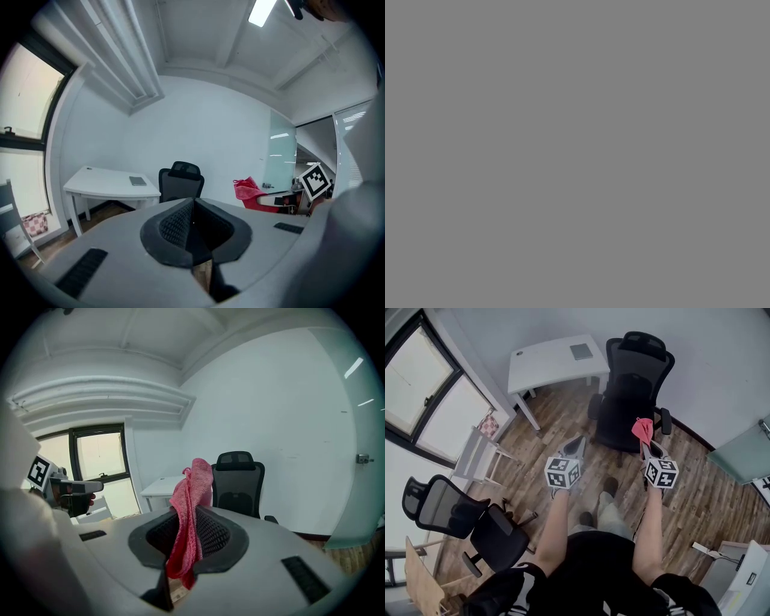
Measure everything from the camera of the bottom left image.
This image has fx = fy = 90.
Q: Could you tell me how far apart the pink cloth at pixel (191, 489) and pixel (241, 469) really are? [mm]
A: ~808 mm
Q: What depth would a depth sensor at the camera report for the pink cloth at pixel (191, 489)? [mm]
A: ~114 mm
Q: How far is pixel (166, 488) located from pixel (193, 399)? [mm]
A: ~1448 mm
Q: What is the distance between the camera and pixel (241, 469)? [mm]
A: ~776 mm
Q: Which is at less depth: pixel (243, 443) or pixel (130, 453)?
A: pixel (243, 443)
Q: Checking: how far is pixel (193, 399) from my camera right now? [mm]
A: ~1391 mm
